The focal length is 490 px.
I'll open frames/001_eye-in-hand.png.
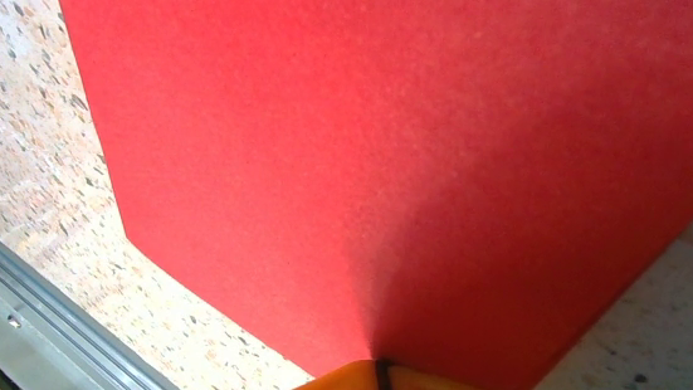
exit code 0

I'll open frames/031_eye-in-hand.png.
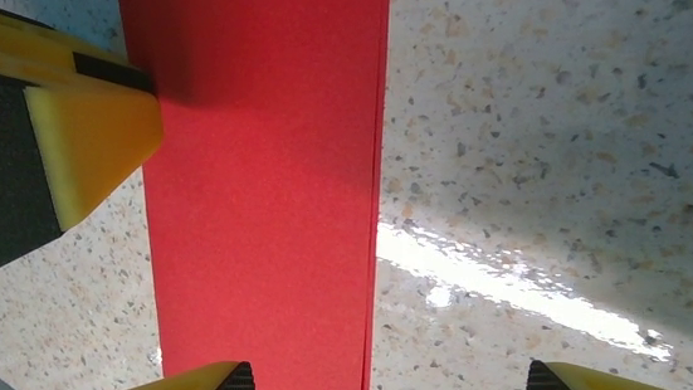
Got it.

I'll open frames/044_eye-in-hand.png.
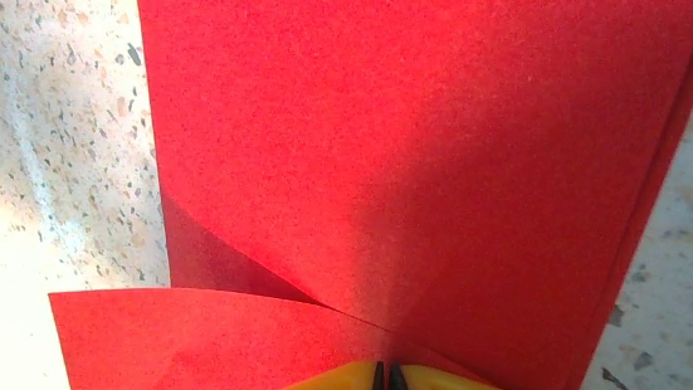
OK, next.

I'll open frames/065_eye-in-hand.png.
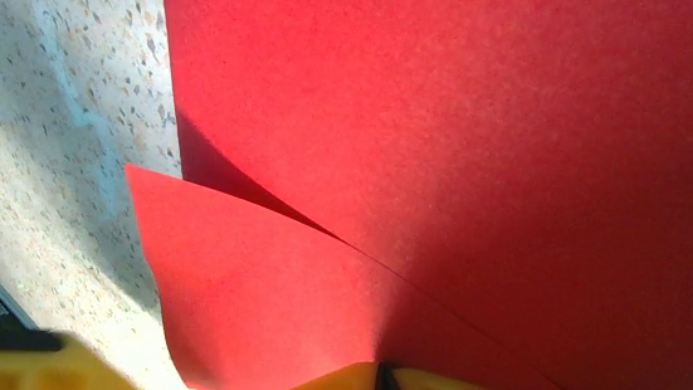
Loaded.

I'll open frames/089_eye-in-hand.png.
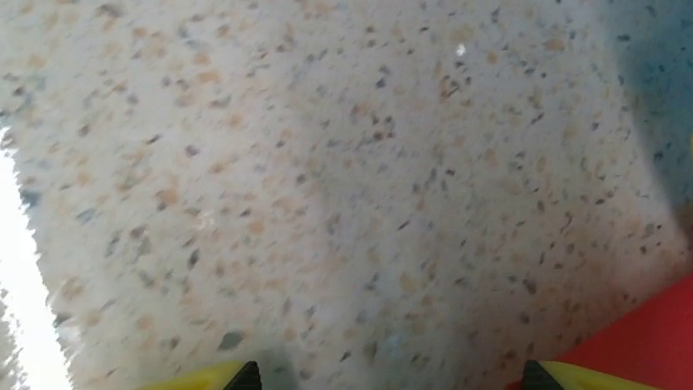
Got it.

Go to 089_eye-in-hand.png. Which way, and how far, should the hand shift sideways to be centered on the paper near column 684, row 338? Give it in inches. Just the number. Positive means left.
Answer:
-3.2
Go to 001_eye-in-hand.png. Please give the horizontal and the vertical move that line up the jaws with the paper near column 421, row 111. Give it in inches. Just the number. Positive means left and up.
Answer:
-0.1, +2.3
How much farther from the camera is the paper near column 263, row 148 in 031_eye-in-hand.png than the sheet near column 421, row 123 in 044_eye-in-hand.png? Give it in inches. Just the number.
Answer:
2.8
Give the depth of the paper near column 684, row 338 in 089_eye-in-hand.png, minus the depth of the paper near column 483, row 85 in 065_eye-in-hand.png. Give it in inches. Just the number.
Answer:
3.0
